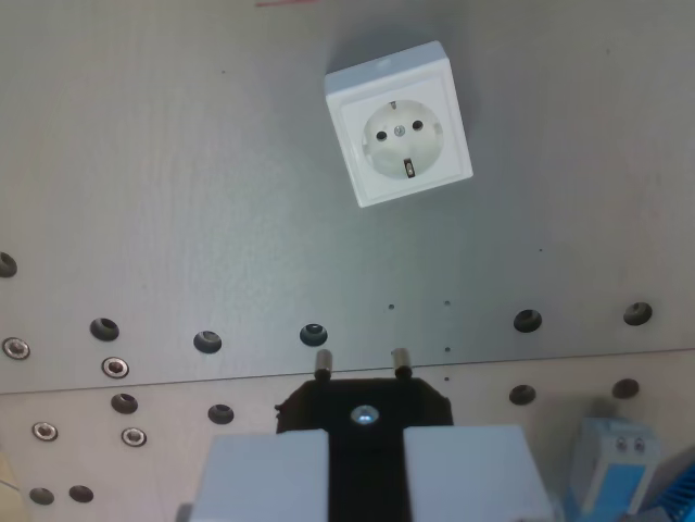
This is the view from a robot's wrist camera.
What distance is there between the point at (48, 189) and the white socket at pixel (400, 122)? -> 211mm
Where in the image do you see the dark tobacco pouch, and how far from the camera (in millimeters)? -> can't see any dark tobacco pouch
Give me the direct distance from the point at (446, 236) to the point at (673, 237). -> 139mm
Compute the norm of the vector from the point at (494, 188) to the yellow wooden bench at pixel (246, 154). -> yellow wooden bench not found
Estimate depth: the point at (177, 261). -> 409mm
